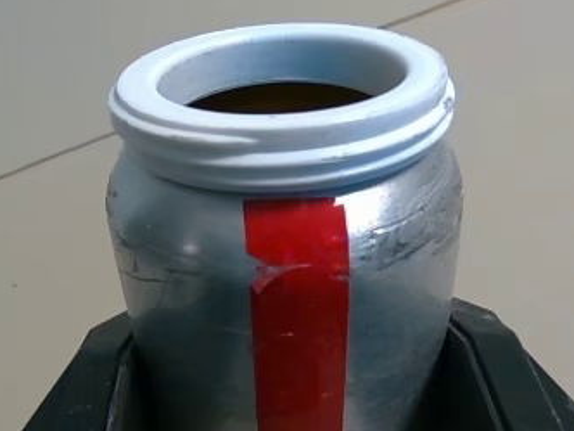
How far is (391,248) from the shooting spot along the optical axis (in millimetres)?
82

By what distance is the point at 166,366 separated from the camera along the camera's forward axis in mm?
93

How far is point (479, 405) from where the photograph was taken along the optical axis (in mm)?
88

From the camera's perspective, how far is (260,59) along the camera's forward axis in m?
0.106

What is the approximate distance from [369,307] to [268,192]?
0.062 feet

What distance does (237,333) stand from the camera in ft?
0.275

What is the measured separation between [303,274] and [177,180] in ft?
0.062

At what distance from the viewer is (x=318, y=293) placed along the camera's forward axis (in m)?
0.081

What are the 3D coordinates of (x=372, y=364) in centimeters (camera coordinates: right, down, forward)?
(1.1, 2.0, 8.8)

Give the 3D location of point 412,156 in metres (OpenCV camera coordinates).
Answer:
(0.015, -0.007, 0.082)

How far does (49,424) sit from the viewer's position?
0.083 meters

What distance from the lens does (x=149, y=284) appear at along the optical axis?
8.8 cm

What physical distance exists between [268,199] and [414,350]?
3.0 cm

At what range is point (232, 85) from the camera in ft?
0.350

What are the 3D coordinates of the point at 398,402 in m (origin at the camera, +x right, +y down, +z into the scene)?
(0.016, 0.026, 0.095)

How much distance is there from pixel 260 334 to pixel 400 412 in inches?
1.05
